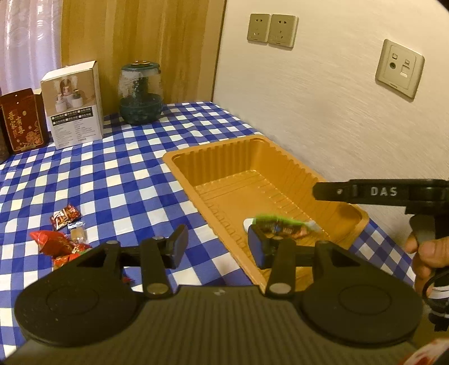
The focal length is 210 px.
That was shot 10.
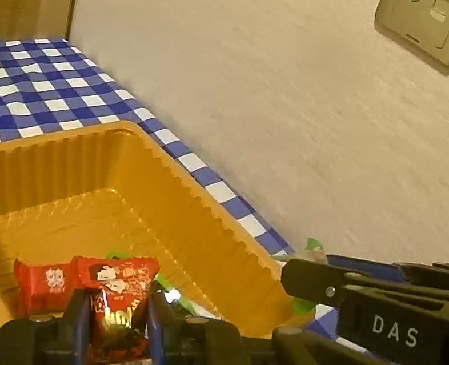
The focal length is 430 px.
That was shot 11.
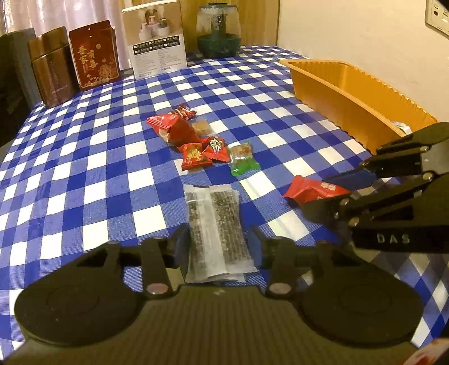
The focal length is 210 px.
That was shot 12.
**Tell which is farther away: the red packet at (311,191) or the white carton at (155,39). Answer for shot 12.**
The white carton is the more distant one.

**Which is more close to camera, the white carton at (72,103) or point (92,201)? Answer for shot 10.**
It's point (92,201).

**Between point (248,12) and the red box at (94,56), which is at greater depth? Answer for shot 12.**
Farther: point (248,12)

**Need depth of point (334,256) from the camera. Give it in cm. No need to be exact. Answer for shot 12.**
I'd say 8 cm.

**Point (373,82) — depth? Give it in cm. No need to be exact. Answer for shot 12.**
Approximately 31 cm.

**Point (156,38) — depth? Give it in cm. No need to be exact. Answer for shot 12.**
Its depth is about 39 cm.

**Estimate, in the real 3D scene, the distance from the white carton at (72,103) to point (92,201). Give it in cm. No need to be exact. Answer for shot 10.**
That's roughly 25 cm.

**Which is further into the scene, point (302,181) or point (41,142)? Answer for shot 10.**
Point (41,142) is further away.

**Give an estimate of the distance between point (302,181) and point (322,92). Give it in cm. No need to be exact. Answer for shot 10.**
Somewhere around 21 cm.

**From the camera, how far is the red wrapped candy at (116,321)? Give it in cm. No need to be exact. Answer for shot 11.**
Roughly 13 cm.

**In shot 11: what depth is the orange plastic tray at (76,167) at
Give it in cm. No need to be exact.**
Around 40 cm.

